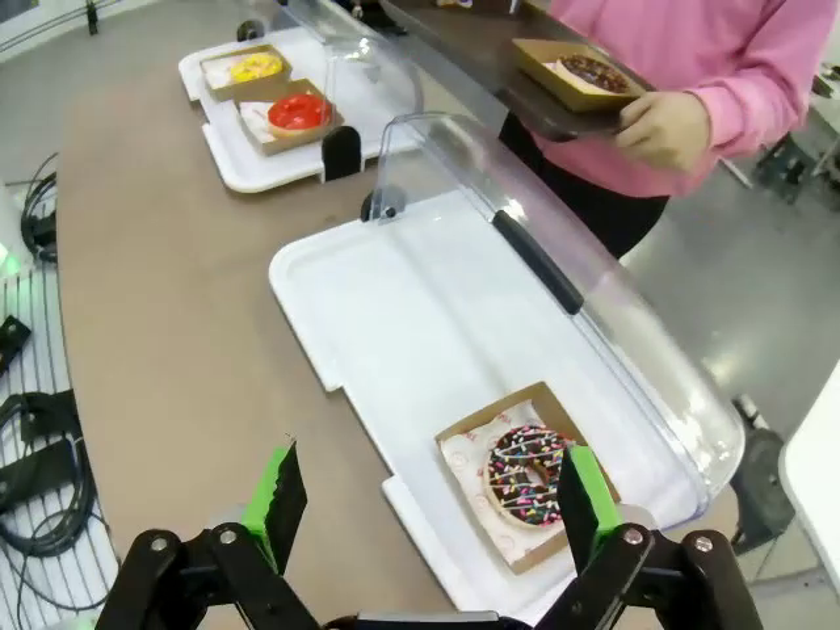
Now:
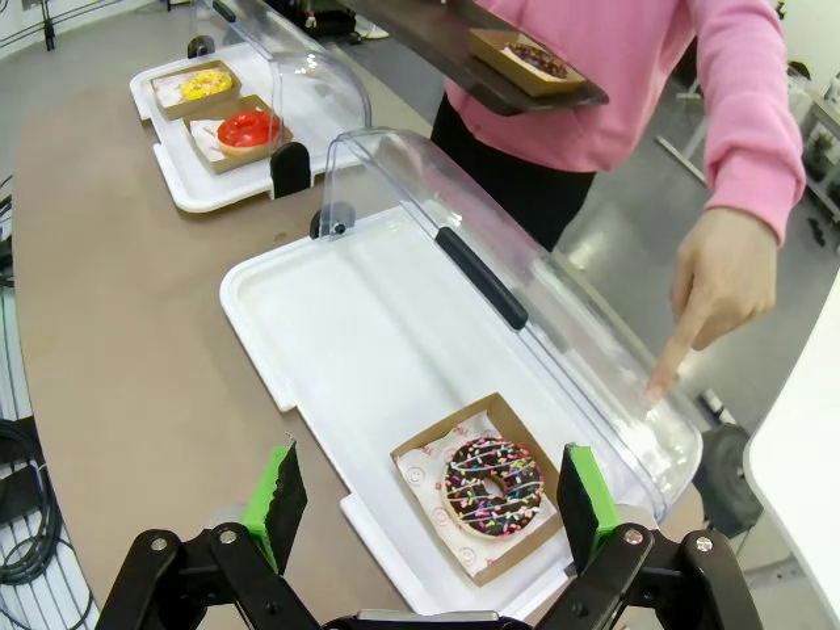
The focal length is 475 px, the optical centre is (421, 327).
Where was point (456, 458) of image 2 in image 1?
[499, 445]
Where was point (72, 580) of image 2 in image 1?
[101, 555]
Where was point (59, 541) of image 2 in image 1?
[91, 515]
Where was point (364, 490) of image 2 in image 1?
[406, 472]
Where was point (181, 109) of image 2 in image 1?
[231, 91]
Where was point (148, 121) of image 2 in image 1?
[197, 102]
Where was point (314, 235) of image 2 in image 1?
[365, 218]
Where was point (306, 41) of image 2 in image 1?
[358, 25]
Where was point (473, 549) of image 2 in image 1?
[512, 537]
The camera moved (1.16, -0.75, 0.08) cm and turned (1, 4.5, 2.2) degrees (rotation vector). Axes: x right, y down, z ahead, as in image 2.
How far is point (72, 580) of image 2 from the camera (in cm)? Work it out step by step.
In image 1: (101, 555)
Lens distortion: too large to triangulate
Depth by eye ≈ 40.9 cm
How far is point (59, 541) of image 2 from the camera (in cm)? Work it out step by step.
In image 1: (91, 515)
Lens distortion: too large to triangulate
Depth by eye ≈ 42.8 cm
